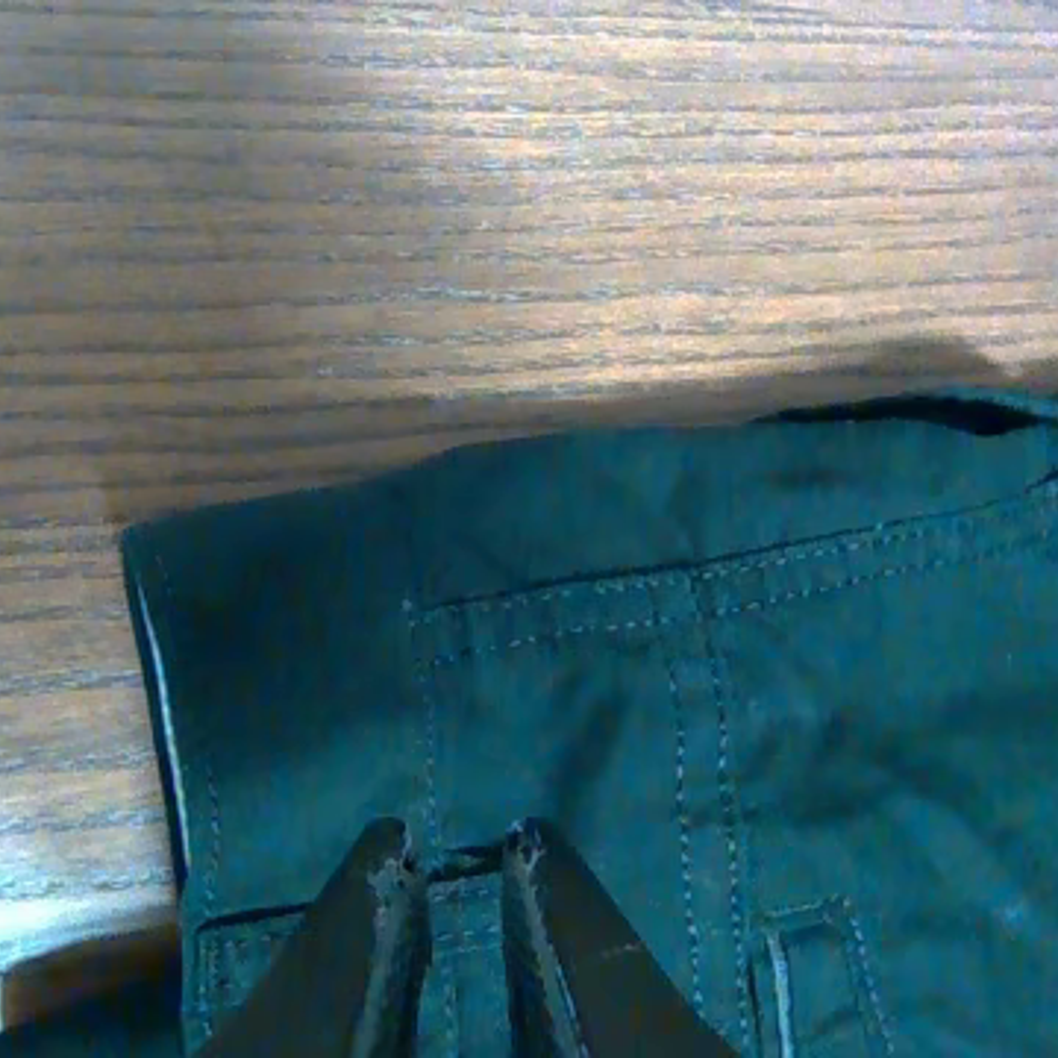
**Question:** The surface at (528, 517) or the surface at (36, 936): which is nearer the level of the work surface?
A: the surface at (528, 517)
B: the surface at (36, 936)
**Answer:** B: the surface at (36, 936)

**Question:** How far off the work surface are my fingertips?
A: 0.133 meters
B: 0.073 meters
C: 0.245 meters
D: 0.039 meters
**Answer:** B: 0.073 meters

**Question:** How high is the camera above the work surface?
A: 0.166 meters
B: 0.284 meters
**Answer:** A: 0.166 meters

